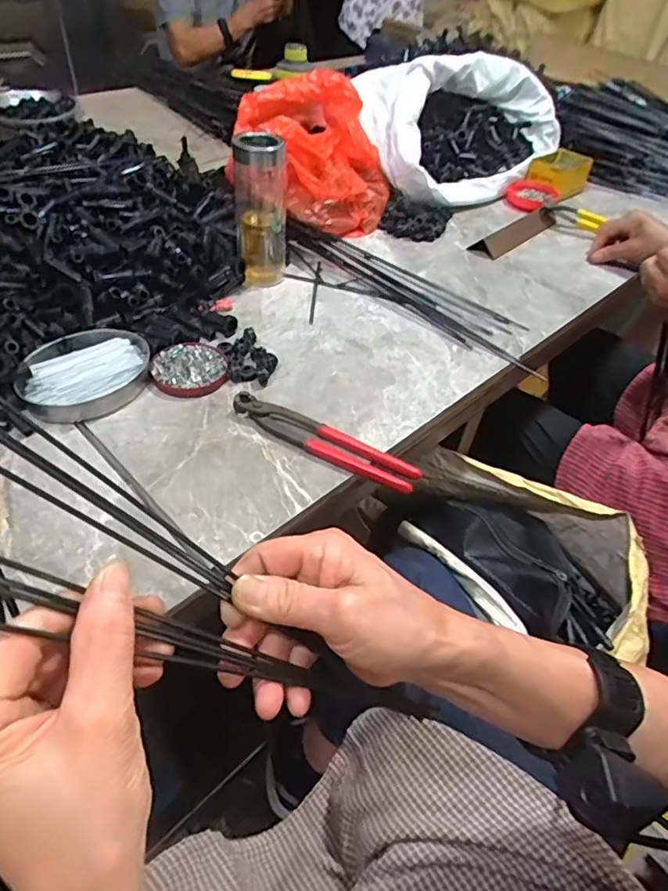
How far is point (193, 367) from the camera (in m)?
0.60
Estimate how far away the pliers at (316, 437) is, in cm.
54.0
